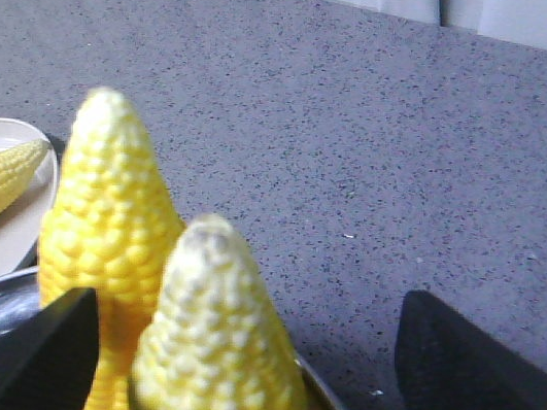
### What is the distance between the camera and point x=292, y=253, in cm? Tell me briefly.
Around 33.3 centimeters.

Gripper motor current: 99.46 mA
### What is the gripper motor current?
The gripper motor current is 99.46 mA.

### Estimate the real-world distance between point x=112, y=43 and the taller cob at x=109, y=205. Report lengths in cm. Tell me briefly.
About 45.3 centimeters apart.

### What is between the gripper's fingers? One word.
Corn

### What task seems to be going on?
The robot seems to be picking up or placing yellow corn cobs.

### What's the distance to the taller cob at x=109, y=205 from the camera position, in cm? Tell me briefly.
About 10.9 centimeters.

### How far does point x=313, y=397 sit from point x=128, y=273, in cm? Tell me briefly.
Close to 7.8 centimeters.

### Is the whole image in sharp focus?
No, the gripper fingers at the bottom look blurry.

